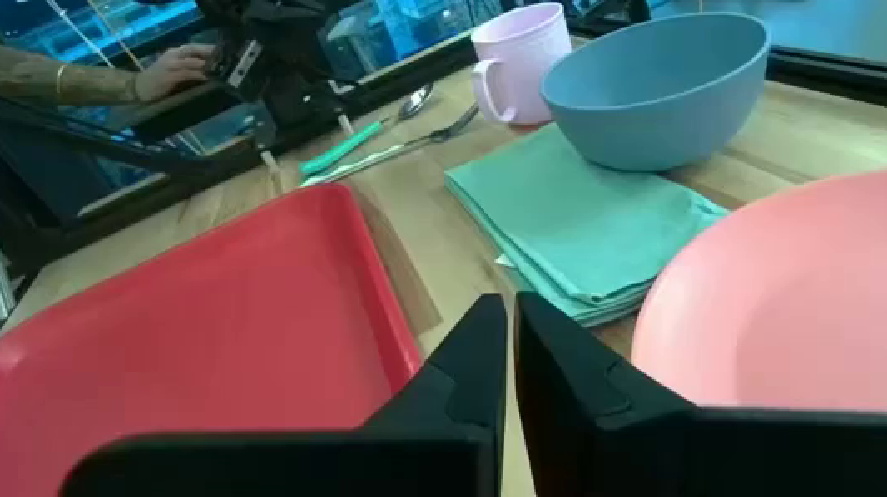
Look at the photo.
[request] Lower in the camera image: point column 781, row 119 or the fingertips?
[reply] the fingertips
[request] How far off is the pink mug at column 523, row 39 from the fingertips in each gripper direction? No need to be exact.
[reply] right by 5 centimeters / up by 4 centimeters / forward by 37 centimeters
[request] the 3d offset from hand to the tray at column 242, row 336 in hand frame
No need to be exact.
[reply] left by 16 centimeters / down by 15 centimeters / forward by 23 centimeters
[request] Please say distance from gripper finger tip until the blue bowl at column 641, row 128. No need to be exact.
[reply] 25 centimeters
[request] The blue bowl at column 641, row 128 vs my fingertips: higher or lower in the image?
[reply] higher
